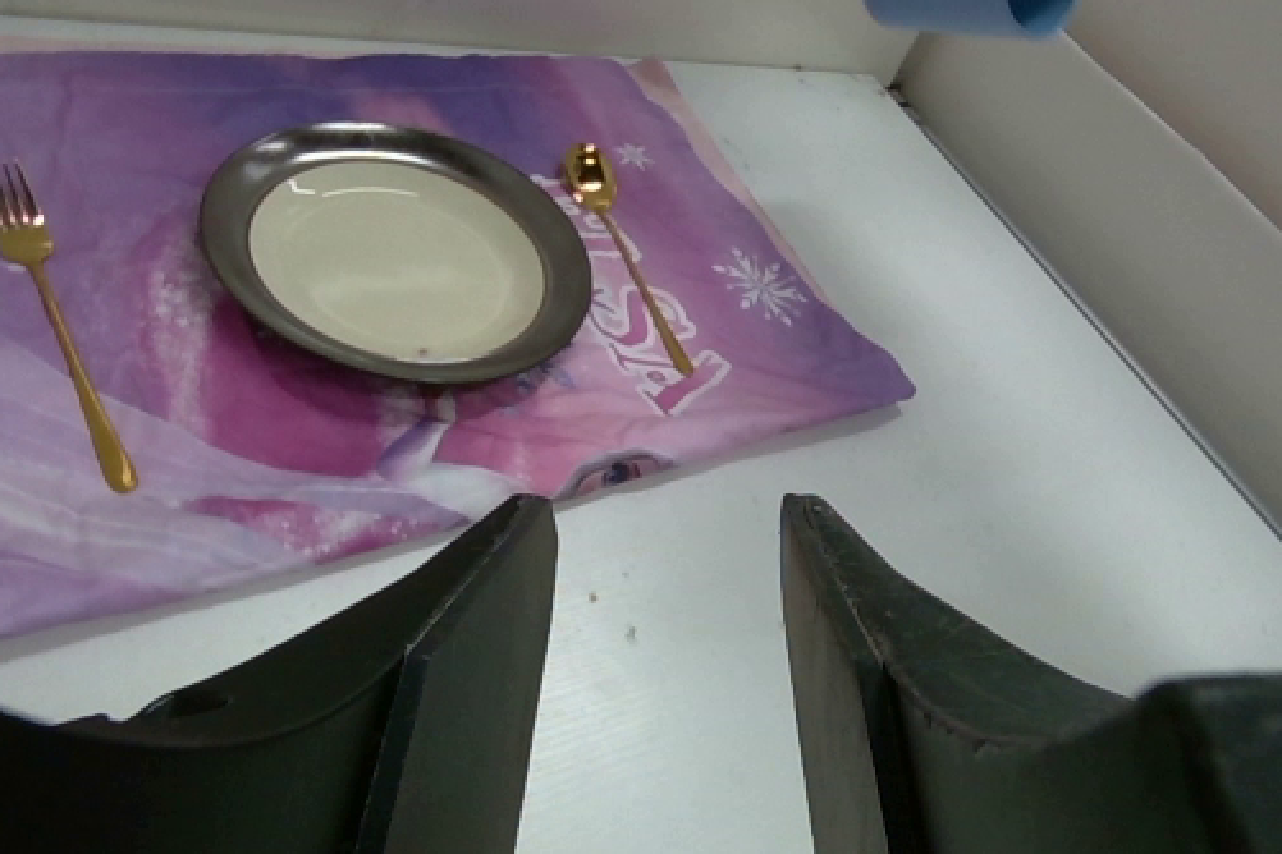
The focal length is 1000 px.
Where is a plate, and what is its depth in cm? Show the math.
Pixel: (395, 249)
Edges: (204, 208), (588, 293)
Apparent size = √((588 − 204)² + (293 − 208)²) = 393 px
Physical size ≈ 21.8 cm
Depth = focal length × physical size / apparent size = 1000 × 21.8 / 393 = 55.5 cm
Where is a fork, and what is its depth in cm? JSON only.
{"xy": [14, 210], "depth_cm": 51.6}
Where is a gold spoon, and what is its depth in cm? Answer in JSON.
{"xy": [587, 170], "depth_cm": 72.1}
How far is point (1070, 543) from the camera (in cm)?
68.1
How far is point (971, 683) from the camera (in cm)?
7.7
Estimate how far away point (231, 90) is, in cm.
64.2
